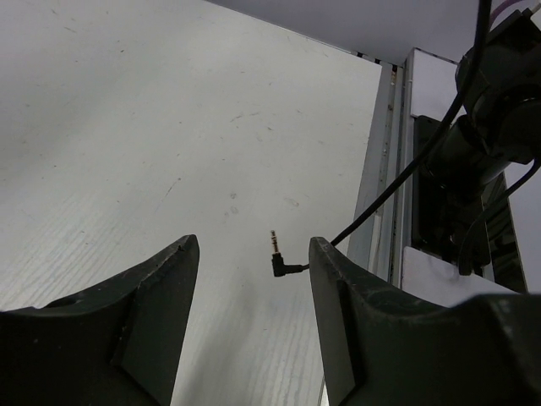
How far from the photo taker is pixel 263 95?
0.384m

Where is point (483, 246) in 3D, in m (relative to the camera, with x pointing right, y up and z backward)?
(0.202, -0.037, -0.303)

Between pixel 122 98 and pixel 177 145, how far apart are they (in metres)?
0.084

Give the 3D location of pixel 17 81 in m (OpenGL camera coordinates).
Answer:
(-0.237, 0.119, -0.315)

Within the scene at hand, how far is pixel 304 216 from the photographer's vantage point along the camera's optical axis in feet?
0.951

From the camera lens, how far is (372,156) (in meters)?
0.365

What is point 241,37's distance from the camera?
45.4 cm

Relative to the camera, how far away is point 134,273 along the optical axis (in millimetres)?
99

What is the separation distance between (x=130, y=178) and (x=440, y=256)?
0.905 feet

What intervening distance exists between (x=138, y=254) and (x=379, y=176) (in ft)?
0.820

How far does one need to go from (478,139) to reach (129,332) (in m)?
0.323

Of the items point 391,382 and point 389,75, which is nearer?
point 391,382

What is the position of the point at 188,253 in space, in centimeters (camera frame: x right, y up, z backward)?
(-3.0, -1.9, -13.2)

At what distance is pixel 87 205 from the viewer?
252mm

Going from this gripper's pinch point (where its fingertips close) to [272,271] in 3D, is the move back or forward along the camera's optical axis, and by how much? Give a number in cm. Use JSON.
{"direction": "forward", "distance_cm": 10.1}

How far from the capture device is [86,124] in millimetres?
300

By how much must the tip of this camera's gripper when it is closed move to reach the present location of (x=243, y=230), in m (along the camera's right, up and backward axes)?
(-0.012, -0.003, -0.118)

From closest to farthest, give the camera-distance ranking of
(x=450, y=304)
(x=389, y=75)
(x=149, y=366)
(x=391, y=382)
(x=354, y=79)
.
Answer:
1. (x=391, y=382)
2. (x=149, y=366)
3. (x=450, y=304)
4. (x=354, y=79)
5. (x=389, y=75)

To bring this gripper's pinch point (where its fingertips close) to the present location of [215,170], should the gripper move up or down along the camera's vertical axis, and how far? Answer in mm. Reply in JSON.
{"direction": "up", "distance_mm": 49}

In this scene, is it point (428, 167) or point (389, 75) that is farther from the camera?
point (389, 75)

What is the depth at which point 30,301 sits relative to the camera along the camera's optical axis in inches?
8.03

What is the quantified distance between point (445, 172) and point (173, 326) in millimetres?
308

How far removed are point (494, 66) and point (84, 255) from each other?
0.330 m

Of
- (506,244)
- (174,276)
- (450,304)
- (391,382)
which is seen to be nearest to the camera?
(391,382)

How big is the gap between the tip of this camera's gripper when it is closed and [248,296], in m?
0.098

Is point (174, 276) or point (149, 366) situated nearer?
point (149, 366)

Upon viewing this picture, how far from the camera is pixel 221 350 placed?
0.210 meters
